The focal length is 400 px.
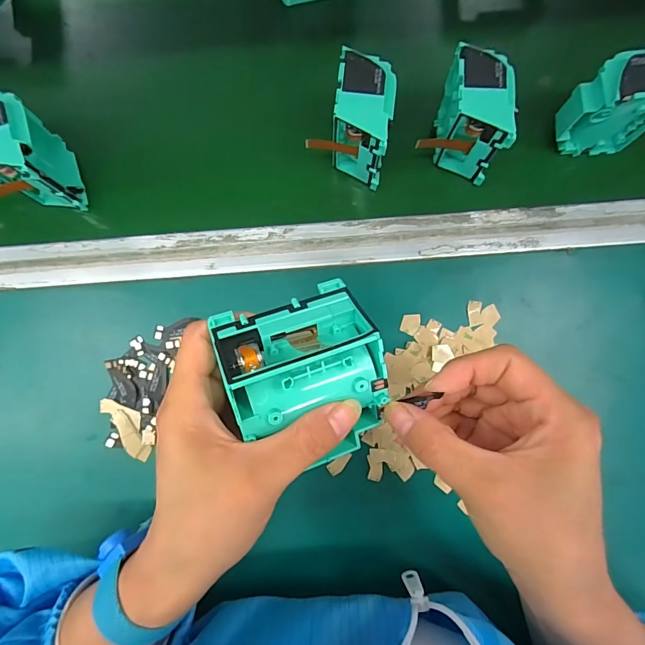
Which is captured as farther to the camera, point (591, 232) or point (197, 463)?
point (591, 232)

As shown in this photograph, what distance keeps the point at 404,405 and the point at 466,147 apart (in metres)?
0.22

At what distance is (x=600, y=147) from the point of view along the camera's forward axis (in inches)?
13.35

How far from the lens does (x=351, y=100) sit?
278 millimetres

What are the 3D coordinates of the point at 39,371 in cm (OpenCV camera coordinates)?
(-22.9, 4.0, 32.3)

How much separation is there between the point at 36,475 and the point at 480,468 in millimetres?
333

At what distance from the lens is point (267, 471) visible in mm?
168

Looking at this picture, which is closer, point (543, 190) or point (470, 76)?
point (470, 76)

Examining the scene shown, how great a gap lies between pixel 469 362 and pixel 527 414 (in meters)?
0.03

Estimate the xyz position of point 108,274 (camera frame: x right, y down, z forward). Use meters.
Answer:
(-0.177, -0.040, 0.330)

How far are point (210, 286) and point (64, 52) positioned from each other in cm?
27.9

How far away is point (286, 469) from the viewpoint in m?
0.17

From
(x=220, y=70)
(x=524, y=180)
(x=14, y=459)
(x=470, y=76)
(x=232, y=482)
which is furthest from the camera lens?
(x=220, y=70)

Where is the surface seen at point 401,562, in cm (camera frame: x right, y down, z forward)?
(5.8, 17.7, 29.5)

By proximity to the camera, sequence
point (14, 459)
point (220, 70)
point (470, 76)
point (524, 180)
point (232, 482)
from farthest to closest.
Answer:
point (220, 70) → point (524, 180) → point (14, 459) → point (470, 76) → point (232, 482)

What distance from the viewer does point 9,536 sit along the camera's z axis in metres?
0.31

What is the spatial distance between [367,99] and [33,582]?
0.36 meters

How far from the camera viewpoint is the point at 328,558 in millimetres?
298

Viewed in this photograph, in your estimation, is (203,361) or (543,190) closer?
(203,361)

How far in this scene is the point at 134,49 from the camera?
0.39 metres

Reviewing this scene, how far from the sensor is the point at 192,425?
173 mm

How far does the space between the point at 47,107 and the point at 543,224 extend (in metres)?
0.47

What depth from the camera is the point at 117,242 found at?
34.0 centimetres
